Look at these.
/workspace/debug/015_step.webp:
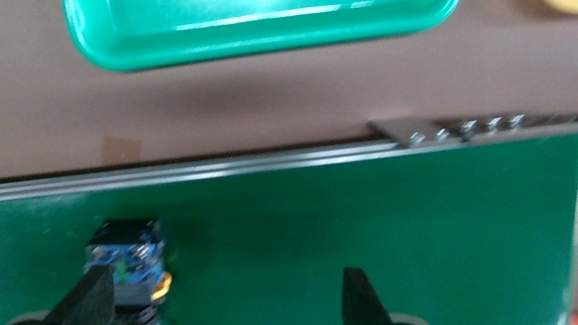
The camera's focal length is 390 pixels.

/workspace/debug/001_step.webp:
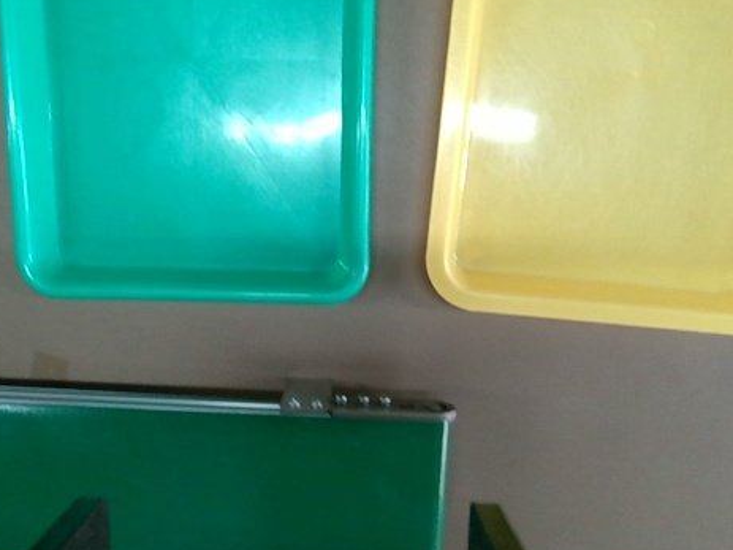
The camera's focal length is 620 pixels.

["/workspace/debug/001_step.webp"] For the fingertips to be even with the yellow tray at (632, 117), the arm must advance 0.274 meters.
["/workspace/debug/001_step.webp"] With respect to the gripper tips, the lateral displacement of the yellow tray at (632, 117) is 0.219 meters right.
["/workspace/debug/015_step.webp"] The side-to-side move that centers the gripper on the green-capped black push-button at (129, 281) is 0.058 meters left.
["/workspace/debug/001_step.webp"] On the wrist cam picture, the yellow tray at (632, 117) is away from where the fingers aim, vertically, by 0.150 meters up.
